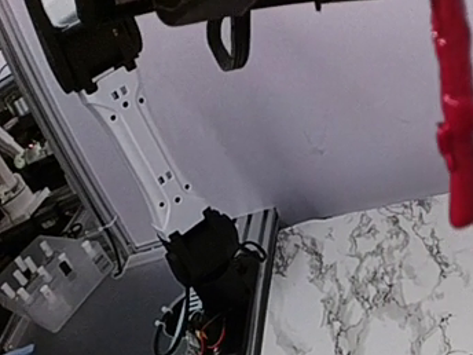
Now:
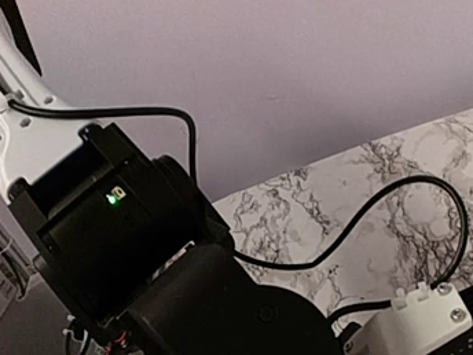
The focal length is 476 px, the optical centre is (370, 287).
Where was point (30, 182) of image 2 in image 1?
moved
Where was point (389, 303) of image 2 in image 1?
moved
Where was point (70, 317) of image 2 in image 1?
[165, 308]
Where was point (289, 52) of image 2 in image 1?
[429, 77]
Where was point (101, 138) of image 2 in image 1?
moved
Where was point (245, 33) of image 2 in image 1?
[386, 50]
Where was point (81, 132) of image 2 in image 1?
moved
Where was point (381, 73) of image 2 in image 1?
out of view
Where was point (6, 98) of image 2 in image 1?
moved
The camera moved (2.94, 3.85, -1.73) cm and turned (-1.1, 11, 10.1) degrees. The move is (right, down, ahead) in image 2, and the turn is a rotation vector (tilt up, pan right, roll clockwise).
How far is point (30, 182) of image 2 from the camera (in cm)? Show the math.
Match in image 1: it moved, so can't triangulate
Estimated depth ≈ 18.1 cm
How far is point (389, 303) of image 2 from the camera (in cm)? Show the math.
Match in image 1: it moved, so can't triangulate
Estimated depth ≈ 26.4 cm
